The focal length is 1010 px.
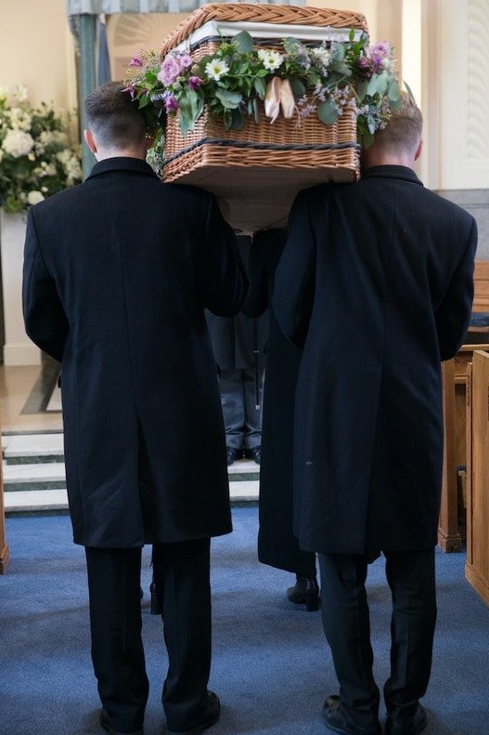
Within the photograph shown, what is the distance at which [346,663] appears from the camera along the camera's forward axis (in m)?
2.68

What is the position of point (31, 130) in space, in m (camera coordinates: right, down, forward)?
(-1.78, -1.98, 8.42)

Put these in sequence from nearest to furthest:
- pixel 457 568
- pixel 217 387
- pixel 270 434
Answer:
pixel 217 387 → pixel 270 434 → pixel 457 568

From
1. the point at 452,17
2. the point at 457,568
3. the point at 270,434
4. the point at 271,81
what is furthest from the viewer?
the point at 452,17

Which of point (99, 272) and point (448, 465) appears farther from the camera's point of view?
point (448, 465)

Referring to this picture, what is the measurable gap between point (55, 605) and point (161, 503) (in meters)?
1.53

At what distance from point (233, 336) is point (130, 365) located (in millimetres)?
2877

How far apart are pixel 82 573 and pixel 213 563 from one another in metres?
0.57

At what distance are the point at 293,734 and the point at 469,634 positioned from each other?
3.27 ft

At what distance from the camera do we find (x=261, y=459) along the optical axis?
3492mm

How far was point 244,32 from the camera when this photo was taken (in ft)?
7.47

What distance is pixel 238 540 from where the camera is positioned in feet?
15.7

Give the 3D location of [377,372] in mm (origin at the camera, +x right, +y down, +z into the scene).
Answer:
(339, 12, 2573)

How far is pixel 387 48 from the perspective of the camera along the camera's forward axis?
7.83 ft

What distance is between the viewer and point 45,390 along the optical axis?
7.78m

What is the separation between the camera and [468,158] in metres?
7.44

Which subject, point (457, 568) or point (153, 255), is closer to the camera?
point (153, 255)

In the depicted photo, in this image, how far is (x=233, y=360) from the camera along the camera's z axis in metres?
5.50

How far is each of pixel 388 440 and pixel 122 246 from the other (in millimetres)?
849

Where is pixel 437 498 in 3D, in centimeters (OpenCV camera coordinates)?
(52, 35, 269)

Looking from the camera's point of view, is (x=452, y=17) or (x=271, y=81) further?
(x=452, y=17)

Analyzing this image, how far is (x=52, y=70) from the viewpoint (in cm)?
905

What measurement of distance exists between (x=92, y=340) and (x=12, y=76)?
712 cm
